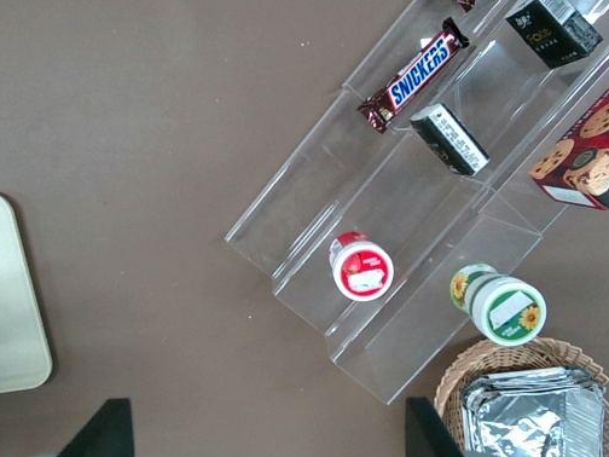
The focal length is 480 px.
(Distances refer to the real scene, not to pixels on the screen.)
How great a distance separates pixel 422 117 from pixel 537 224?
17.7 centimetres

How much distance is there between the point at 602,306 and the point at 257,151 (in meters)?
0.50

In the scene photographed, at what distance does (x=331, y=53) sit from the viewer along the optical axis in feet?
1.89

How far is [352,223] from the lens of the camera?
60.2 cm

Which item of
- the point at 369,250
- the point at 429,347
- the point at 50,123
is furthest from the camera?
the point at 50,123

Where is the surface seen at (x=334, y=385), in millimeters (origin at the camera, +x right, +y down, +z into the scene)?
(40, 212, 643)

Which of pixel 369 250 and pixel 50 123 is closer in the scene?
pixel 369 250

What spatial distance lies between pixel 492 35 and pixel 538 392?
432 millimetres

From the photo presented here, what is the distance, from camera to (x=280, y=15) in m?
0.57

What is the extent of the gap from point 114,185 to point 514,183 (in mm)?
461

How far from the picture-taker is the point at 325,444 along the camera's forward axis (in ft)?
2.15

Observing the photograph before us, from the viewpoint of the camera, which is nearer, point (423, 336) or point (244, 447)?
point (423, 336)

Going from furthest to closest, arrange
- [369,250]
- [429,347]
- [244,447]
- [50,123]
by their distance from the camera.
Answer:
[244,447] → [50,123] → [429,347] → [369,250]

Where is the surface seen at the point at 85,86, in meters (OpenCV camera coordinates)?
(-0.260, -0.168, 0.572)

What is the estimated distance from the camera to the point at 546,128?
455mm

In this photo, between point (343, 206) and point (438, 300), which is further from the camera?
point (343, 206)

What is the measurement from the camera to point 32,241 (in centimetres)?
60.0

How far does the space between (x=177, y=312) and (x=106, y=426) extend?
514 millimetres

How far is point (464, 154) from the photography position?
437 millimetres

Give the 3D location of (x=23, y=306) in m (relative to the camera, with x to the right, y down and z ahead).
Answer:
(-0.357, 0.099, 0.609)

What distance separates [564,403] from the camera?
0.59 meters

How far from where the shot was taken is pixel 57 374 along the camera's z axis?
630 mm

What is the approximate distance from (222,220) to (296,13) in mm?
261
